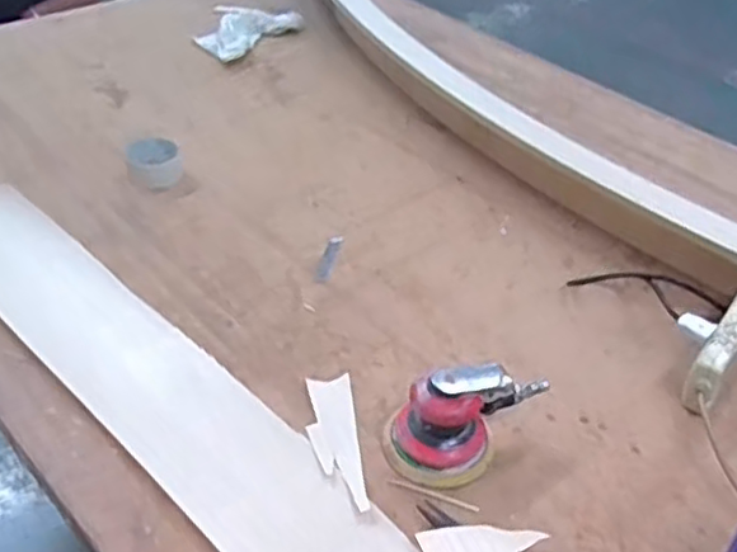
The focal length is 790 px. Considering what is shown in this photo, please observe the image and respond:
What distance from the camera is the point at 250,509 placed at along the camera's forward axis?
0.762 metres

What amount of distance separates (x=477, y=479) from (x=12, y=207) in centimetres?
73.4

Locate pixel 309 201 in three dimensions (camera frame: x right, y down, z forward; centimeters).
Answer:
(-8.7, -11.2, 119.2)

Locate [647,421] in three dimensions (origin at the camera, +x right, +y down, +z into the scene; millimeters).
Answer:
(316, 165, 864)

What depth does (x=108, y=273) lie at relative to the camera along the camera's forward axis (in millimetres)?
1019

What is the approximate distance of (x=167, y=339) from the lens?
940 millimetres

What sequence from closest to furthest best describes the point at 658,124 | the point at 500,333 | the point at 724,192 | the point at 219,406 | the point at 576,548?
the point at 576,548 < the point at 219,406 < the point at 500,333 < the point at 724,192 < the point at 658,124

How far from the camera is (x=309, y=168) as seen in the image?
1.256m

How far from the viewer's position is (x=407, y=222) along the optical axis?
1.159 metres

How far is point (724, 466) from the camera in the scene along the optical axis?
80.4 centimetres

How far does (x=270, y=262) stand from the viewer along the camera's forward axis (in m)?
1.063

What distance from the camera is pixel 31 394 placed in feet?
2.883

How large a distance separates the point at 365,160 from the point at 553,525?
27.80 inches

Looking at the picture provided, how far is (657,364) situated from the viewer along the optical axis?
0.932 metres

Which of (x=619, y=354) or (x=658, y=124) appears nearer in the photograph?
(x=619, y=354)

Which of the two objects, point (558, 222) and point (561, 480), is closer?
point (561, 480)

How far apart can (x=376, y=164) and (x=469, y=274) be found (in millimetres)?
310

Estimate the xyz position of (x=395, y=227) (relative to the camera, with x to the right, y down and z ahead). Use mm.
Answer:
(41, -70, 1146)

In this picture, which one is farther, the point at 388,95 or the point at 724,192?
the point at 388,95

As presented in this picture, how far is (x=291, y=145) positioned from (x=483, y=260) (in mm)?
408

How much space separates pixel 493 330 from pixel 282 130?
22.09 inches

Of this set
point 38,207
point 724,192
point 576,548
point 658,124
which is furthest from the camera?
point 658,124

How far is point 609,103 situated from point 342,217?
62.6 centimetres
